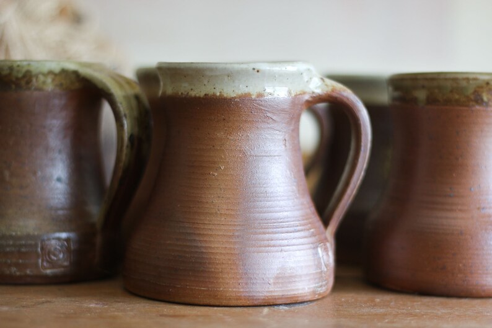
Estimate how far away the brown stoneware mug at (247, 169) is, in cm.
54.2
